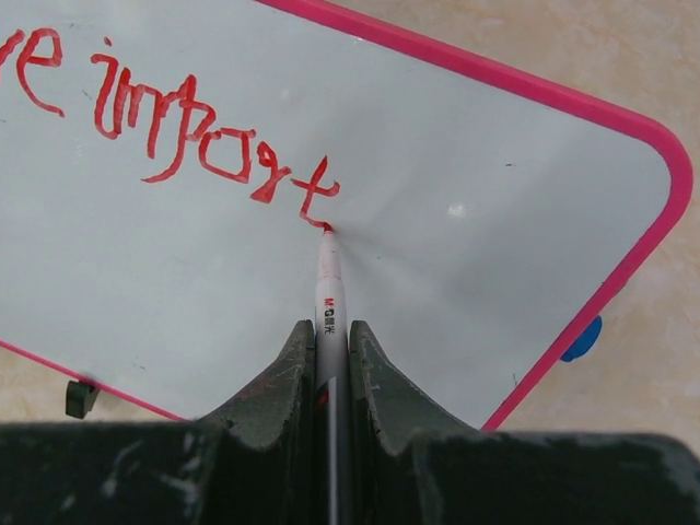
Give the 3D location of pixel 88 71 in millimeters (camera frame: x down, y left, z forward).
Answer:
(-73, 100, 180)

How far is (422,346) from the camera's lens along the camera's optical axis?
0.215 metres

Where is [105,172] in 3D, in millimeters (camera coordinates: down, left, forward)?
(-40, 108, 208)

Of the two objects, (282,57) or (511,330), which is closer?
(282,57)

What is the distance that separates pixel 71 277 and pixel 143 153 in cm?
10.8

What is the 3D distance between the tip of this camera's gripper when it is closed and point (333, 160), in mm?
64

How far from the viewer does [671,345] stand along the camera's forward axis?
13.81 inches

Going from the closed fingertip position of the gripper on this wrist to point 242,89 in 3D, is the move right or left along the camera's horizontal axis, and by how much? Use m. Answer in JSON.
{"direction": "left", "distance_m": 0.034}

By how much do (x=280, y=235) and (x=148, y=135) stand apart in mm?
66

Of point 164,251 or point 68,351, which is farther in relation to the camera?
point 68,351

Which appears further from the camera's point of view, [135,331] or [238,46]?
[135,331]

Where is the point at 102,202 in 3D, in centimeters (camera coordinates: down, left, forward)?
(-2.8, 11.6, 22.0)

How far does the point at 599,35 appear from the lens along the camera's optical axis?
0.379m

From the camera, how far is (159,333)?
26.9cm

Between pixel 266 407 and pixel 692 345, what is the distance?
385 mm

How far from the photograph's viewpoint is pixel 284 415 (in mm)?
76

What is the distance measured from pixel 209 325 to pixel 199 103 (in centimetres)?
12.1

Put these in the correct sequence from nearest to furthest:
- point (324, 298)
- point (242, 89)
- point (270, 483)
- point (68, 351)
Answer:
point (270, 483), point (324, 298), point (242, 89), point (68, 351)

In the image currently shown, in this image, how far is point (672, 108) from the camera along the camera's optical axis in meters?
0.371

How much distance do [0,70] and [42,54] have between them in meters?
0.025

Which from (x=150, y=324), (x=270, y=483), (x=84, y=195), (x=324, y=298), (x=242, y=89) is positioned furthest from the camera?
(x=150, y=324)

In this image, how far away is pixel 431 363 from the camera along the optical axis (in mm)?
221

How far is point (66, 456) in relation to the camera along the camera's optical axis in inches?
1.28

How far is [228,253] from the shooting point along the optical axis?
216 millimetres

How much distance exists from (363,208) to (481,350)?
83mm

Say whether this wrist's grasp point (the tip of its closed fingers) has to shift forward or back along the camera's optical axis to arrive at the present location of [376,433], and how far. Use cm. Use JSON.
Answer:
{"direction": "back", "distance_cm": 8.2}

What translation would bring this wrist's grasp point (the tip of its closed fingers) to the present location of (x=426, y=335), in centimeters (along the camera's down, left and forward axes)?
(1.1, -3.8, 6.2)
